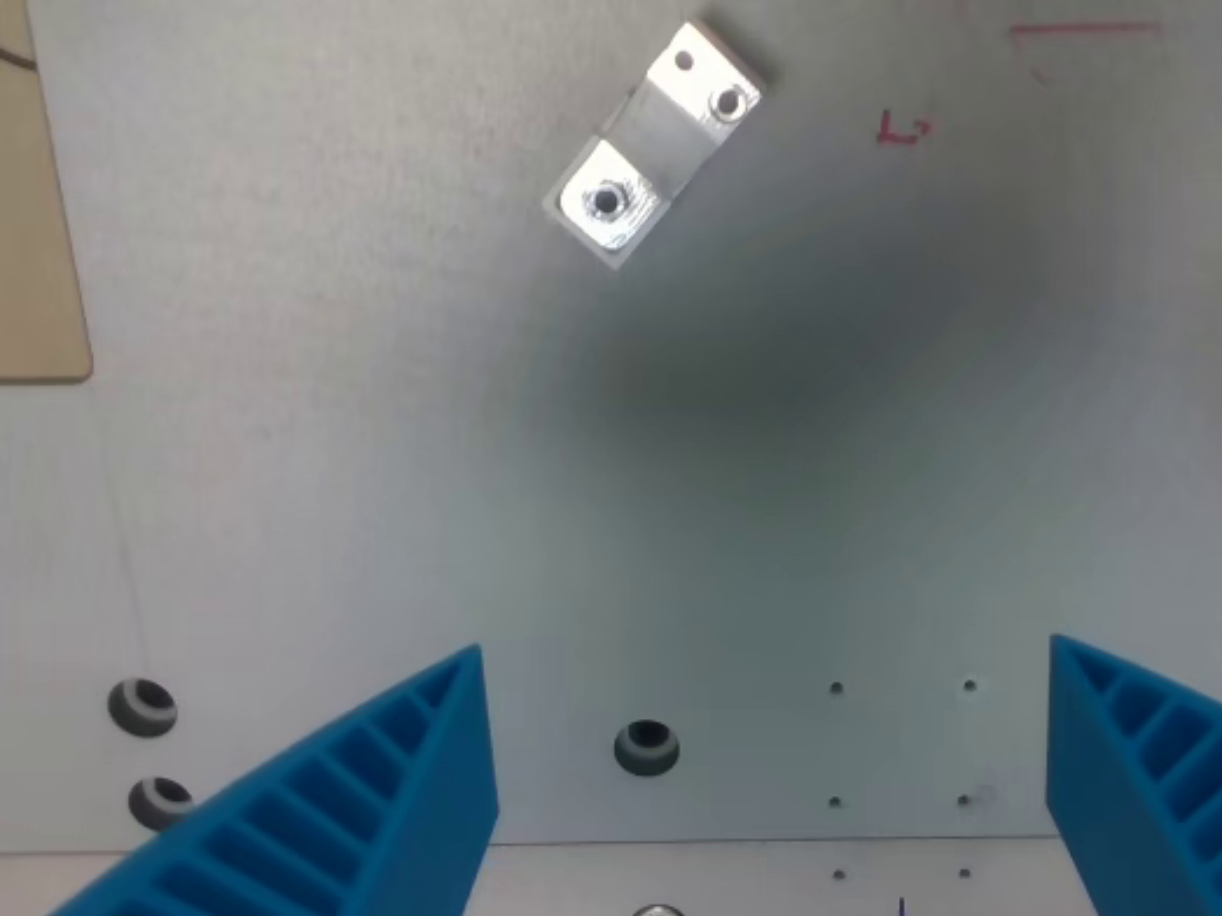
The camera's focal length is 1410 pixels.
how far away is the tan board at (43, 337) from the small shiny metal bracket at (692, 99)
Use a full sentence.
The vector from the small shiny metal bracket at (692, 99) to the tan board at (43, 337) has a length of 166 mm.
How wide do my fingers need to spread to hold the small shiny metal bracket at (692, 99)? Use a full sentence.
The span of the small shiny metal bracket at (692, 99) from edge to edge is 22 mm.
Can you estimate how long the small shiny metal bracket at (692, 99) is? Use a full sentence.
Physically, the small shiny metal bracket at (692, 99) is about 53 mm in length.
